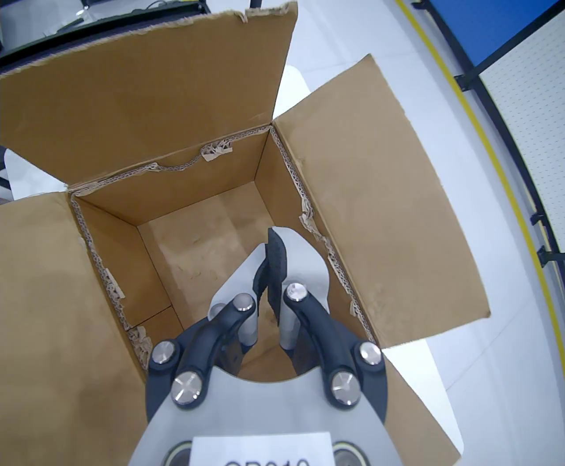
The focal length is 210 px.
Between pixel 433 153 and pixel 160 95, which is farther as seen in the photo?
pixel 433 153

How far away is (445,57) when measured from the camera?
5.191ft

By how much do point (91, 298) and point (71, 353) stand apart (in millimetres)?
47

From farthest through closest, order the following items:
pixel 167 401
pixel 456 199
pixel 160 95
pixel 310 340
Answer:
pixel 456 199 → pixel 160 95 → pixel 310 340 → pixel 167 401

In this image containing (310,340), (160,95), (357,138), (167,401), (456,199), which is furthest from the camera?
(456,199)

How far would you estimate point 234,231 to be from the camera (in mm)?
378

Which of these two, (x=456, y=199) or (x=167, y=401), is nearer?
(x=167, y=401)

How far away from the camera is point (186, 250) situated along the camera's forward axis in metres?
0.35

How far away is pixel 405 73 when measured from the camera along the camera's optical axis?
4.747ft

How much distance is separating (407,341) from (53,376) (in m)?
0.34

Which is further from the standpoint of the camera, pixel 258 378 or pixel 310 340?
pixel 258 378

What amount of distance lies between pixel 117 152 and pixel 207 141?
0.290 ft

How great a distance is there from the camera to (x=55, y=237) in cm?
18.4

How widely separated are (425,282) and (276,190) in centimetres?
22.1

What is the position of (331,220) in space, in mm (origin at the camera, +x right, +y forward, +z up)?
(61, 247, 10)

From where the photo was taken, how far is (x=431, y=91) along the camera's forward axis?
4.873 ft

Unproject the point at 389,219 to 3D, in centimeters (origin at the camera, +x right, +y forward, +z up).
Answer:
(12.0, 22.8, 1.1)

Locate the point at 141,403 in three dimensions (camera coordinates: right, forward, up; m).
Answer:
(-0.125, 0.185, -0.157)

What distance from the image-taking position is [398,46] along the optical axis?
147.3 cm

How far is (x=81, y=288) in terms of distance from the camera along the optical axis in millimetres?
185

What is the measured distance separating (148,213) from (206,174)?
0.11m

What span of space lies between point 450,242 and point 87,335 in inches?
14.03

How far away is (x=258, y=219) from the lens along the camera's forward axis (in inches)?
15.40
